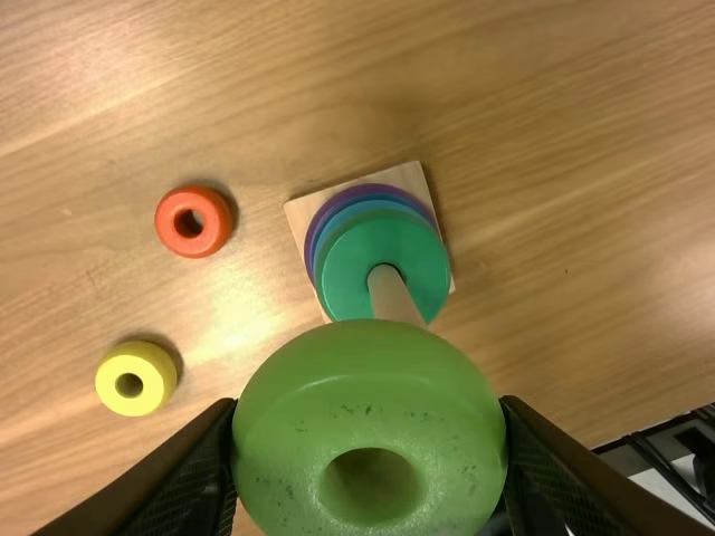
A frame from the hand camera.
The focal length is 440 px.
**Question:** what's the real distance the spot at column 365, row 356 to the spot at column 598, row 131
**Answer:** ~267 mm

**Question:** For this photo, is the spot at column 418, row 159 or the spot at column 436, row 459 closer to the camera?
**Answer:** the spot at column 436, row 459

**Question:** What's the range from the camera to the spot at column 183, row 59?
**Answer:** ~250 mm

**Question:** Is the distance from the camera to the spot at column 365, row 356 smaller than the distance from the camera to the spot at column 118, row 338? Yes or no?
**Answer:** yes

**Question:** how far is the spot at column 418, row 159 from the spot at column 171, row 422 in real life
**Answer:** ~244 mm

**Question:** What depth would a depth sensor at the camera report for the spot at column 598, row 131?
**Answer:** ~272 mm

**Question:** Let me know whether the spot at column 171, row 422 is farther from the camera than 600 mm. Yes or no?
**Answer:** no

